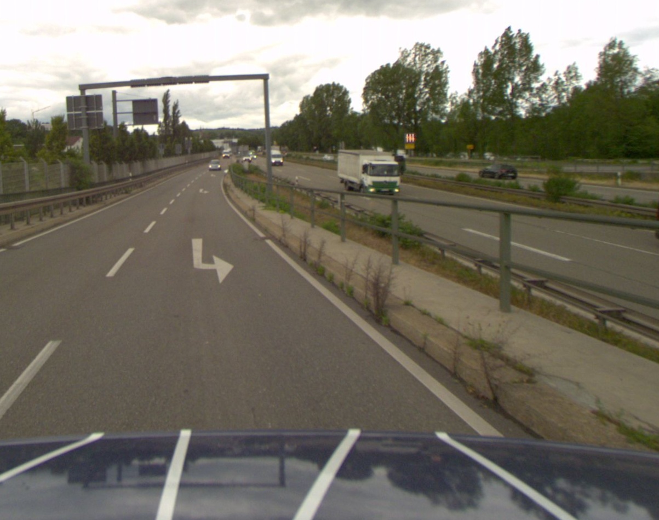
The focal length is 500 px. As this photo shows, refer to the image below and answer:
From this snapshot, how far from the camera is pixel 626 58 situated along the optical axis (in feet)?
208

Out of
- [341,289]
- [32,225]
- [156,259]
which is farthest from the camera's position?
[32,225]

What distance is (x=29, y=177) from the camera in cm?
1598

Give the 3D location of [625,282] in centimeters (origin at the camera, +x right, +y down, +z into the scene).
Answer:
(753, 42, 1669)

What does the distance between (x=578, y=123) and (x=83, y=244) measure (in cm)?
7577

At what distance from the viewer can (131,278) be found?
25.8 ft

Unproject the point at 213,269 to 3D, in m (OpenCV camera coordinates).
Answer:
(-2.09, 0.21, 8.68)

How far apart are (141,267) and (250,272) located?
6.79 feet

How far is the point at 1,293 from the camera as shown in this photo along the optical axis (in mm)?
6567

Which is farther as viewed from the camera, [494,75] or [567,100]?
[494,75]

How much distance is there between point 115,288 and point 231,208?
14.7 m

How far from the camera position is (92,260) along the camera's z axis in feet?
30.8

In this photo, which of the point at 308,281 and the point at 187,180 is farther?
the point at 187,180

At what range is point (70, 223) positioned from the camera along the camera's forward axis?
16179 mm

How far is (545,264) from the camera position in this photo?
60.4ft

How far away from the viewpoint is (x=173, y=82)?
27.3 meters

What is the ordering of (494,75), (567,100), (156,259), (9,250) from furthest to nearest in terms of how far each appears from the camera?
(494,75) → (567,100) → (9,250) → (156,259)

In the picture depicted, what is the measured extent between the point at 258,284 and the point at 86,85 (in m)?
24.9

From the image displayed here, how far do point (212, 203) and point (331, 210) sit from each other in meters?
6.76

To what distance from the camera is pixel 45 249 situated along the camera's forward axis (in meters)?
10.7

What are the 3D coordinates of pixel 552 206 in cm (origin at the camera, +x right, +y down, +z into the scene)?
(1112, -309, 3110)

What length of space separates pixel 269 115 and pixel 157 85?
7006 millimetres

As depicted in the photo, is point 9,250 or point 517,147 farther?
point 517,147
